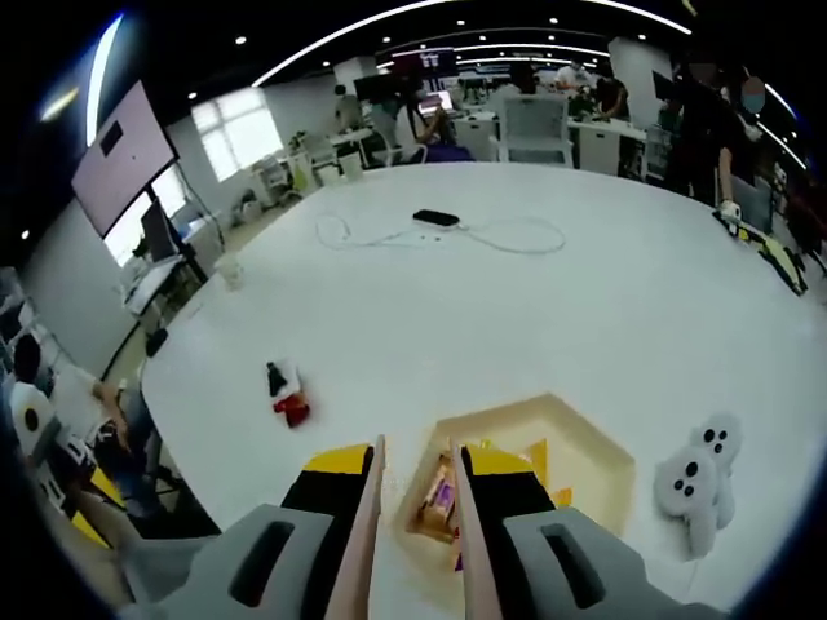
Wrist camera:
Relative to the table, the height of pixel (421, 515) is 0.9 in.
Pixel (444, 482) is 1.0 in above the table.
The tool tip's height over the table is 5.5 in.
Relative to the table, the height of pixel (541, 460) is 0.7 in.
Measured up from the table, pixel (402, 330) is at 0.0 in.
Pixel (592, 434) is 1.1 in above the table.
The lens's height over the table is 10.6 in.
